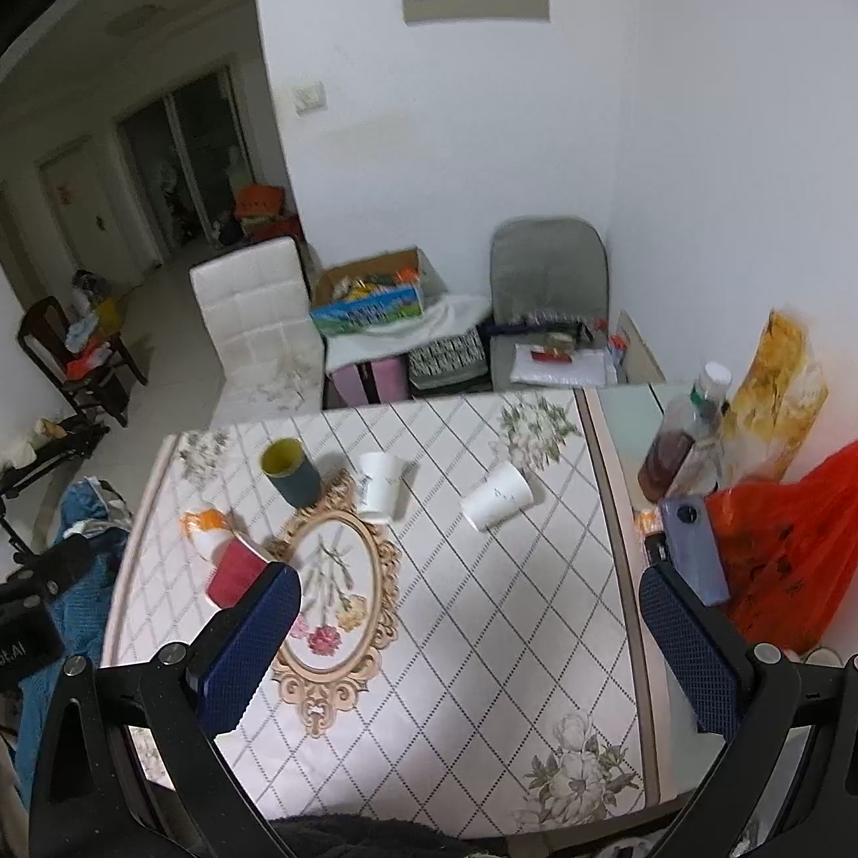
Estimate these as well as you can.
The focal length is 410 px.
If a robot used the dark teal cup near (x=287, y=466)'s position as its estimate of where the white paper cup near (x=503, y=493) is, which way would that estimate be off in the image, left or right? left
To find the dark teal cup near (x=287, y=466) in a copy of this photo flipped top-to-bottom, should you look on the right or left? left
